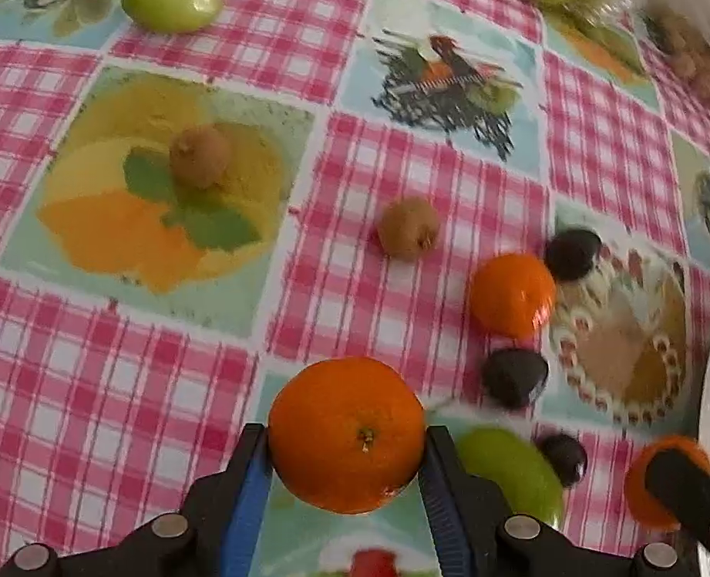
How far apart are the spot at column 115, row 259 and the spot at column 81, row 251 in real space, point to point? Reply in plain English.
The segment joining the spot at column 115, row 259 and the spot at column 81, row 251 has a length of 0.016 m.

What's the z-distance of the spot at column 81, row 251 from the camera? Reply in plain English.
Along the camera's viewing axis, the spot at column 81, row 251 is 0.168 m out.

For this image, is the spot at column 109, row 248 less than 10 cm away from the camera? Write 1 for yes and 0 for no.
0

